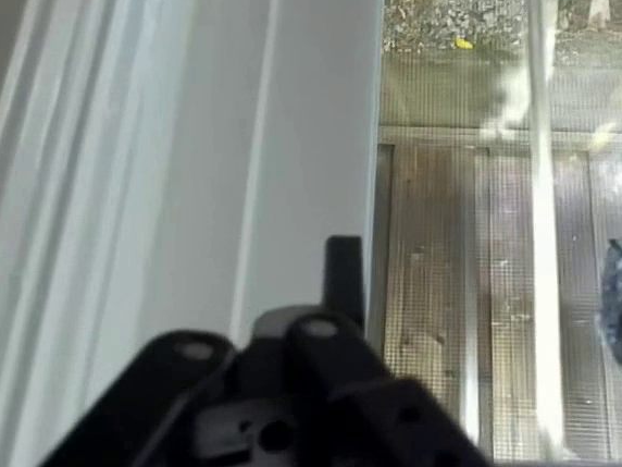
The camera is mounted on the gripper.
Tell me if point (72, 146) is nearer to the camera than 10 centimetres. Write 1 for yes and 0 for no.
0
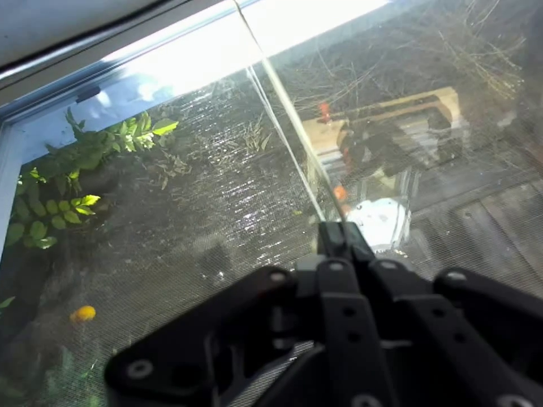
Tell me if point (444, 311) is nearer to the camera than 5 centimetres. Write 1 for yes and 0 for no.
0
